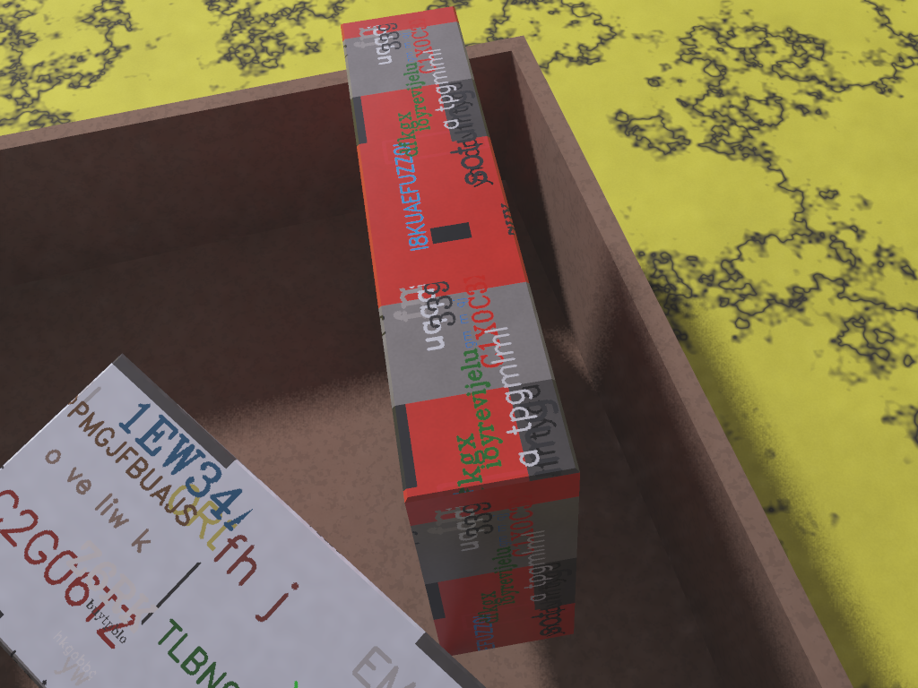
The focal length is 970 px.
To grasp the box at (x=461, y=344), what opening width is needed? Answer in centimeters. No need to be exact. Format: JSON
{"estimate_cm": 4}
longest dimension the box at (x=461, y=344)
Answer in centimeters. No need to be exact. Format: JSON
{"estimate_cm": 20}
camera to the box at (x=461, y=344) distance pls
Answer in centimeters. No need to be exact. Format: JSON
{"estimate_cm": 23}
